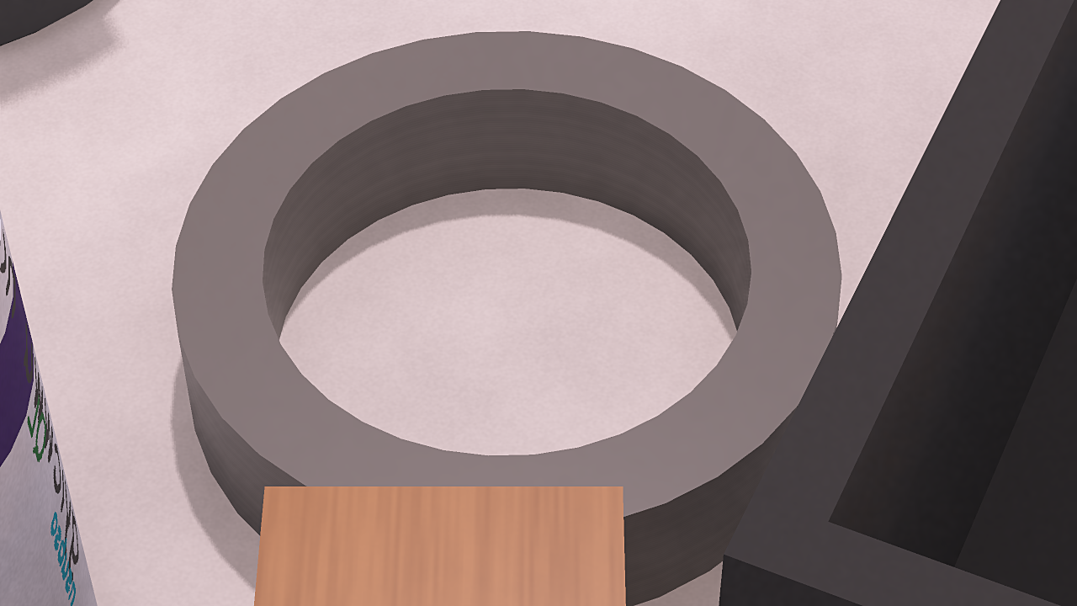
Could you tell me how far apart the surface at (424, 539) and the surface at (208, 246) really are, in cm? Write numbers in words. Nine centimetres
So which is further, the surface at (1033, 190) or the surface at (358, 437)? The surface at (358, 437)
Of the surface at (424, 539) and the surface at (512, 129), is the latter farther from the camera? True or false? True
